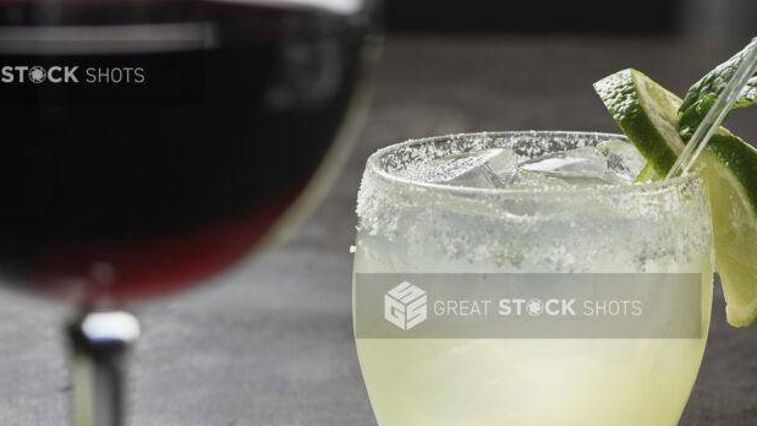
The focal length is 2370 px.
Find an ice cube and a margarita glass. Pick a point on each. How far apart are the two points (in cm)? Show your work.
Ice cube: pixel (590, 163), depth ≈ 57.4 cm
Margarita glass: pixel (530, 318), depth ≈ 53.5 cm
Gap across the image ≈ 4.0 cm
Depth gap = 57.4 - 53.5 = 3.9 cm
Straight-line distance = √(gap across the image² + depth gap²) = √(4.0² + 3.9²) = 5.6 cm
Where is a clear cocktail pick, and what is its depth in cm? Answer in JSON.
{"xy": [738, 81], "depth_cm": 53.0}
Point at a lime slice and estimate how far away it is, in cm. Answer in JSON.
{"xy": [728, 189], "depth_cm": 56.8}
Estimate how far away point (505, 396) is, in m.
0.533
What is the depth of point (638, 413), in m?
0.541
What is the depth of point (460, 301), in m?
0.537
